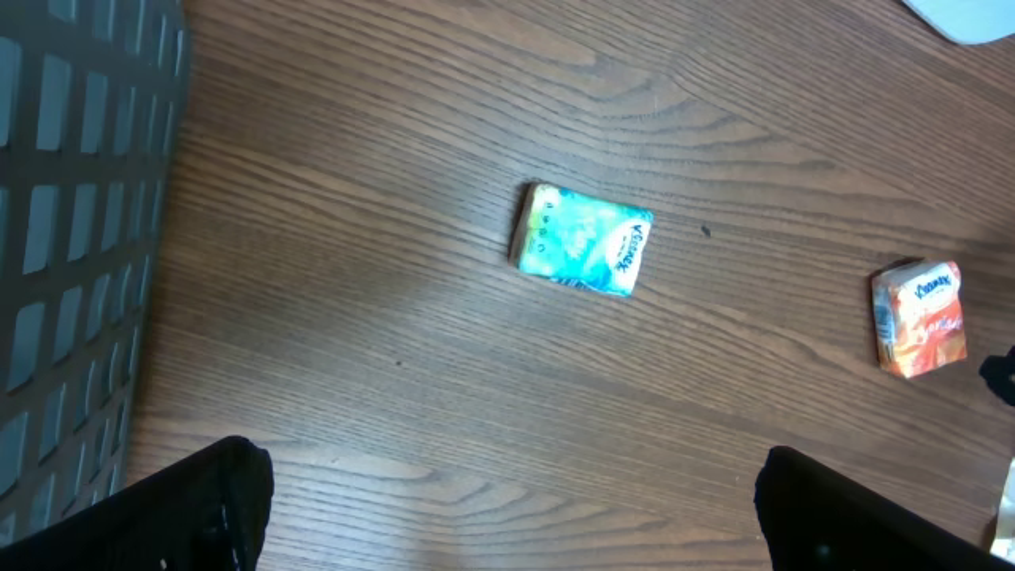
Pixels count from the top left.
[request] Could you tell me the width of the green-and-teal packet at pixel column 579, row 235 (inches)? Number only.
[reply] 2.0
